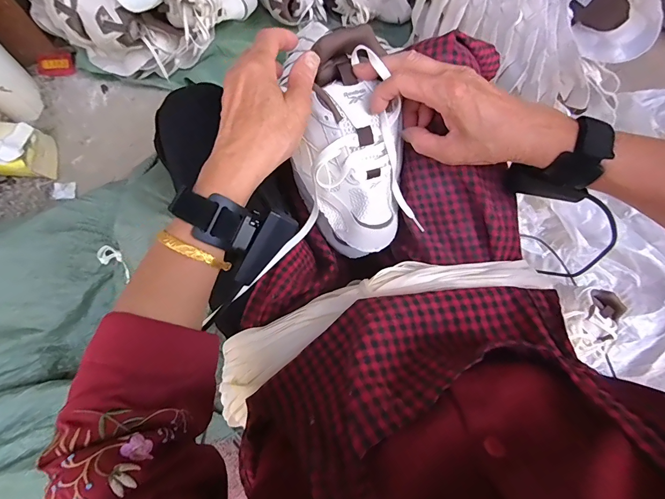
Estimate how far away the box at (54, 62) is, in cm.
88.6
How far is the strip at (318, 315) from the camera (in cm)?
36.0
